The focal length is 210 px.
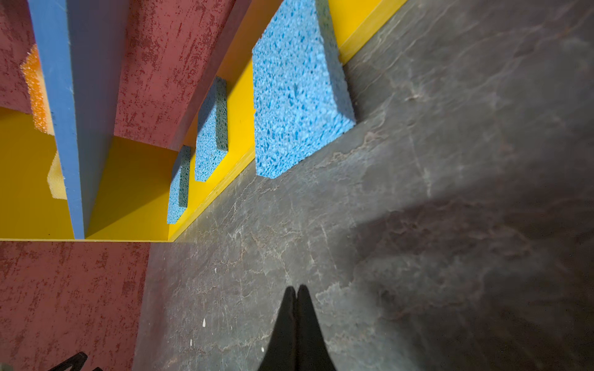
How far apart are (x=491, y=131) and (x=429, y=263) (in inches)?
2.04

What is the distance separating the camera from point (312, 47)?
0.13 meters

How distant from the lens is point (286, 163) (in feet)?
0.46

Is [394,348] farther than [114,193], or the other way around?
[114,193]

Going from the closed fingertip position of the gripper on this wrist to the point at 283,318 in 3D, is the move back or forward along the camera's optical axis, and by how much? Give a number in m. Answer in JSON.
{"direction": "back", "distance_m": 0.021}

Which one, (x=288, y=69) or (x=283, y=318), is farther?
(x=288, y=69)

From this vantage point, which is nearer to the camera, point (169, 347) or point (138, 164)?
point (169, 347)

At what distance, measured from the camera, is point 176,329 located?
318 millimetres

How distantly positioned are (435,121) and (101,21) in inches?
8.76

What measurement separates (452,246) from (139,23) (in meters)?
0.59

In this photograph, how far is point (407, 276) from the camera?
9.0 centimetres

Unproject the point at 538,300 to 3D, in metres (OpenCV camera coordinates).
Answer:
(0.073, 0.033, 0.062)

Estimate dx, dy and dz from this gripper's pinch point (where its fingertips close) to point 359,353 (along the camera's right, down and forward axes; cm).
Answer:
(3.3, 2.7, 0.6)

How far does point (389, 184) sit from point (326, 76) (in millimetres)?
61

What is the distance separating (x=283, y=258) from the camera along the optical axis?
0.15 m

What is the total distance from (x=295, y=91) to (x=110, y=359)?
0.83 m

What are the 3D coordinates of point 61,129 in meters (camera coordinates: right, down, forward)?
(-0.164, -0.034, 0.148)

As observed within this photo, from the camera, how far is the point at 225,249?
9.13 inches

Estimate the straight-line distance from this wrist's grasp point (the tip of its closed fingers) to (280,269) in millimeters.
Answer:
63

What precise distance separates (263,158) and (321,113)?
56 millimetres

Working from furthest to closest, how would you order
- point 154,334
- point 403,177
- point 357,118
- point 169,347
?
point 154,334 > point 169,347 > point 357,118 > point 403,177

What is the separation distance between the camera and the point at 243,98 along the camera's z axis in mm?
235

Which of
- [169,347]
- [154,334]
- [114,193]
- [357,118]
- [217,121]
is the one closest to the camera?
[357,118]

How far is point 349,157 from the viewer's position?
125mm

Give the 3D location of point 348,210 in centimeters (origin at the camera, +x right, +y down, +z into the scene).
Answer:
(3.2, 1.6, 11.9)

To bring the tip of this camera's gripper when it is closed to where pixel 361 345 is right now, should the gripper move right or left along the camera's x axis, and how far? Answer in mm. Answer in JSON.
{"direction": "right", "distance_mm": 34}

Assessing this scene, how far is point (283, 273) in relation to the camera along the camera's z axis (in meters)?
0.15
